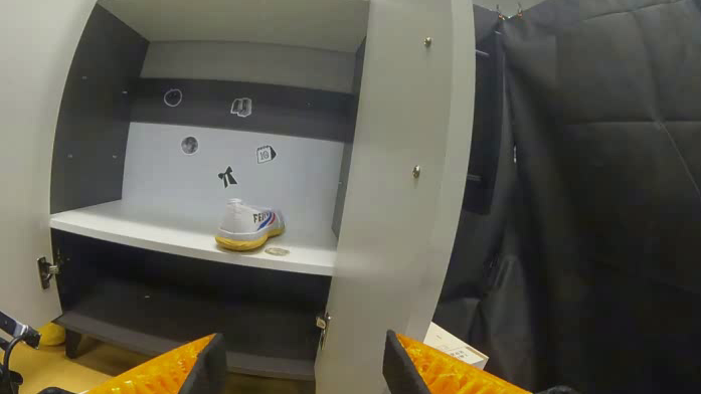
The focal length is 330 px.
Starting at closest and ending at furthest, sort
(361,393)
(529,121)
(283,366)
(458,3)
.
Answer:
1. (458,3)
2. (361,393)
3. (283,366)
4. (529,121)

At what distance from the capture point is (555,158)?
2.685 feet

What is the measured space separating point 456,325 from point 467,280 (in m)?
0.212

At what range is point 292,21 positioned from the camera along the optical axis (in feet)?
1.646

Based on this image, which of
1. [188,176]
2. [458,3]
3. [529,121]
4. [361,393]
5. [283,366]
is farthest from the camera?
[529,121]

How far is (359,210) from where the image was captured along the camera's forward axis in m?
0.355

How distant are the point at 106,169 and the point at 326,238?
1.595 feet

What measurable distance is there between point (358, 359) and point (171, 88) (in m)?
0.678

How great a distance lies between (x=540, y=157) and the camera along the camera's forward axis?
0.892 m

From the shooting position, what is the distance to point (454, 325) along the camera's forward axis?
1119 millimetres

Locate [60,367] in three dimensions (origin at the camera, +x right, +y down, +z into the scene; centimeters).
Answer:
(-54.3, 38.0, 33.6)

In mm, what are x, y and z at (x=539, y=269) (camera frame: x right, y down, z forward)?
(607, 251, 868)

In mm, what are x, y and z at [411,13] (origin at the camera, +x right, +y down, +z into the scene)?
(59, -180, 234)

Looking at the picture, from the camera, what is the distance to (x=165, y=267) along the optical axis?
0.643 m

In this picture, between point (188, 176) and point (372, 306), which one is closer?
point (372, 306)

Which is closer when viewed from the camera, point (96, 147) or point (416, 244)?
point (416, 244)

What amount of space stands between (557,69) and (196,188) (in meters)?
1.076

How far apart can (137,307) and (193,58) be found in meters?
0.612

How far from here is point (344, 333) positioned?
32.2 centimetres

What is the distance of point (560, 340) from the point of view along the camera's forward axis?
0.699 m

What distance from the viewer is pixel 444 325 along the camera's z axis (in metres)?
1.127

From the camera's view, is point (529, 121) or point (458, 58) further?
point (529, 121)
